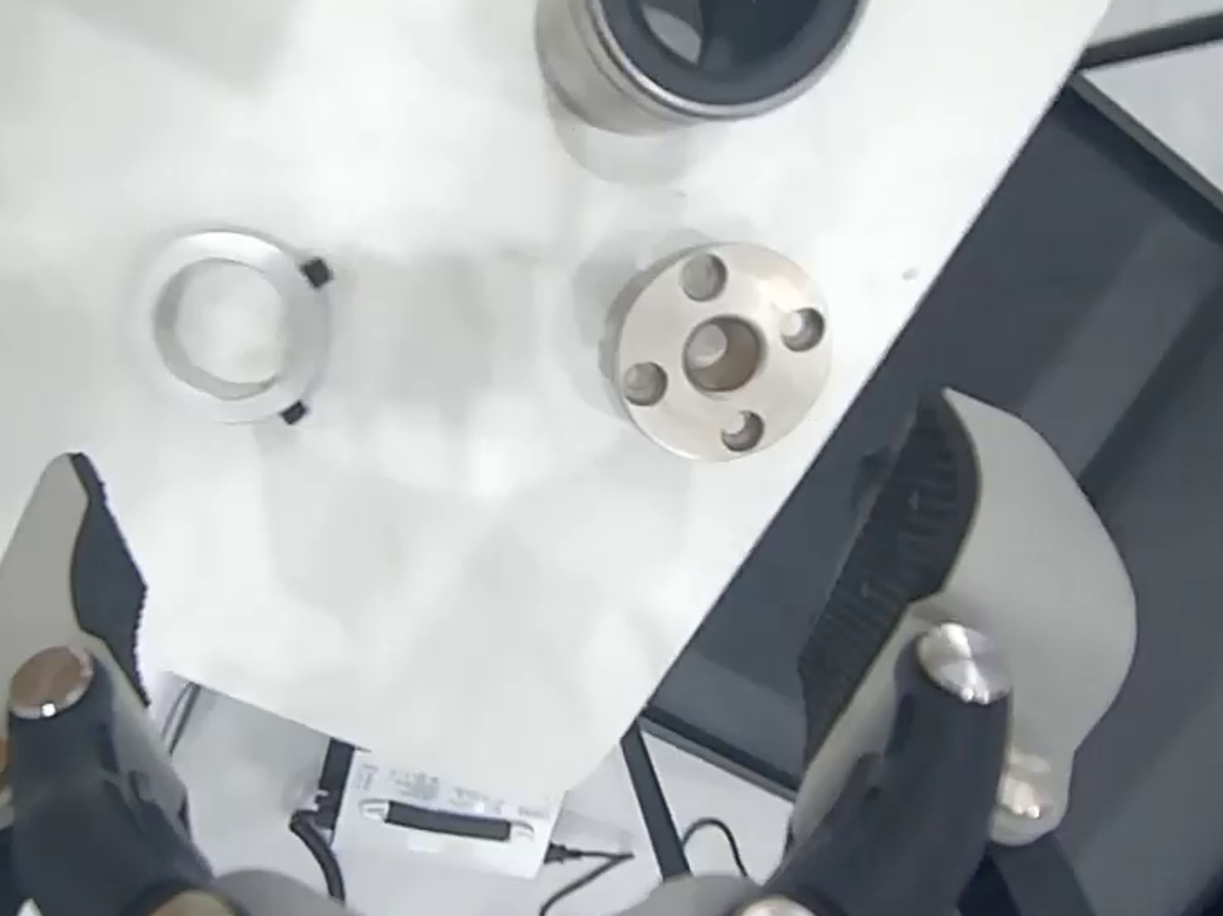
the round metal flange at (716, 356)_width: 2.3 inches
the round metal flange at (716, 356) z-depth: 8.2 inches
